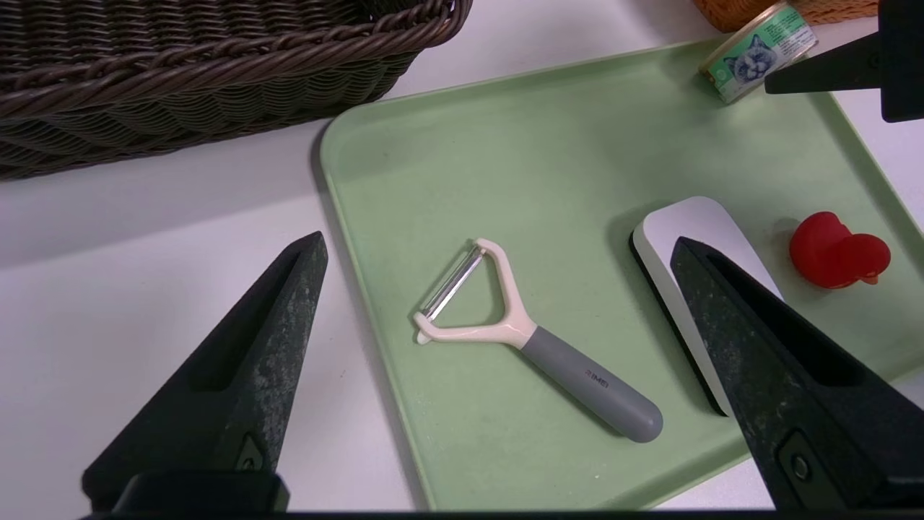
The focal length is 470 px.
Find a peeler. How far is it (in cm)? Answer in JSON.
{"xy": [598, 388], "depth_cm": 24.3}
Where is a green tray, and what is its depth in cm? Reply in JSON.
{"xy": [530, 161], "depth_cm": 30.4}
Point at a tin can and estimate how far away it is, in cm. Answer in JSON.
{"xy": [774, 40], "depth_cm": 29.4}
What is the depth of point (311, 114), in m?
0.278
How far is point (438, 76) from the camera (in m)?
0.315
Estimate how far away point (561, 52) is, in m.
0.341
